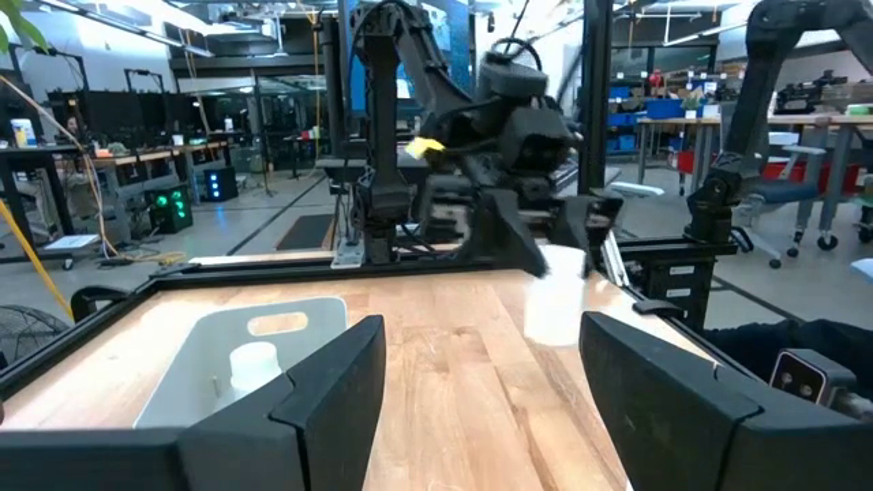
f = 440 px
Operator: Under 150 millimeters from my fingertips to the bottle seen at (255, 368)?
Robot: no
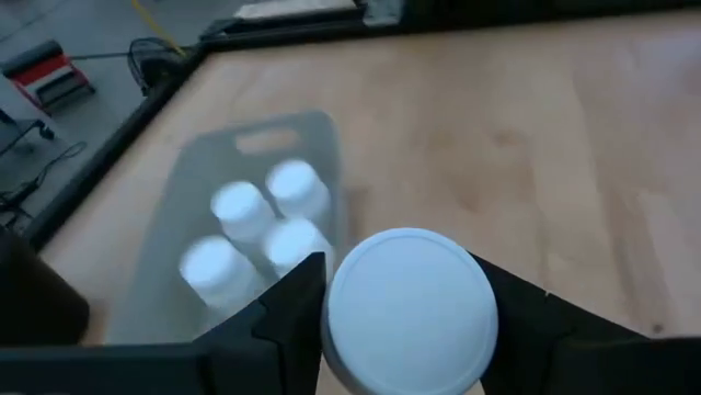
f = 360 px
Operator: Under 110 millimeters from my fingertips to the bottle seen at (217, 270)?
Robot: no
